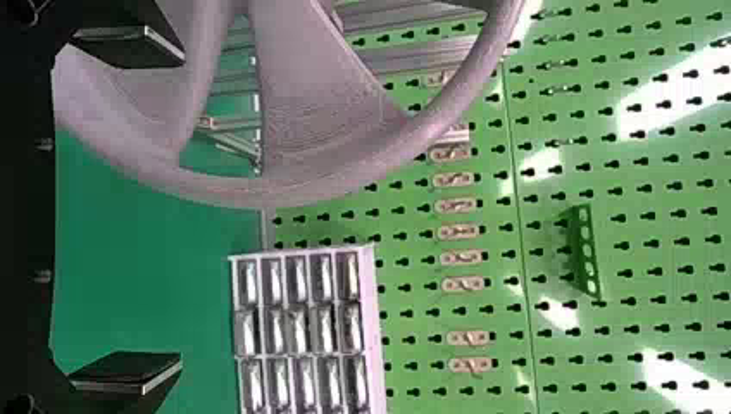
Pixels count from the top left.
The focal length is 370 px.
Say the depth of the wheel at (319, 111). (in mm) About 205 mm
